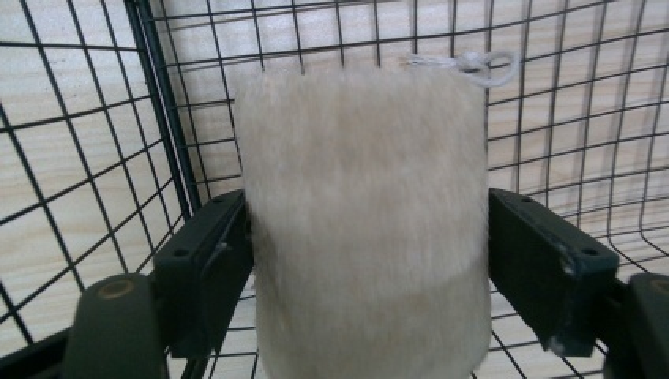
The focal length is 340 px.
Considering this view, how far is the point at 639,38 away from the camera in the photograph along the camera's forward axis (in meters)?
0.119

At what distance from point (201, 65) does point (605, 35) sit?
13.8 centimetres

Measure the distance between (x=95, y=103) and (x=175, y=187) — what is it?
0.124 ft

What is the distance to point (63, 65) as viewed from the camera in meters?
0.110

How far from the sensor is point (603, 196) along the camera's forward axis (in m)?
0.139

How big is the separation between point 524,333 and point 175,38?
0.191m

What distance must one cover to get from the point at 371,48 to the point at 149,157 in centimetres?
8.0

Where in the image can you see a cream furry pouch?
(363, 220)

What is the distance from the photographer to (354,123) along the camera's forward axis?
0.068m

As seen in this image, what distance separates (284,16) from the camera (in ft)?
0.358

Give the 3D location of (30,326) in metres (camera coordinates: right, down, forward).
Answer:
(-0.127, 0.057, 0.142)

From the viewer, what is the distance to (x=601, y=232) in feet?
0.476

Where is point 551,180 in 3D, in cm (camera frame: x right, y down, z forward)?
(8.6, -0.4, 13.5)

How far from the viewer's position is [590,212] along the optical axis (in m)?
0.141

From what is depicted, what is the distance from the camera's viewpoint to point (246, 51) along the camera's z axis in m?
0.112

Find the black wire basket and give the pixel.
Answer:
[169,119]

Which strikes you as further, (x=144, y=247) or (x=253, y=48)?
(x=144, y=247)

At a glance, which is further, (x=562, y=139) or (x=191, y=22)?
(x=562, y=139)
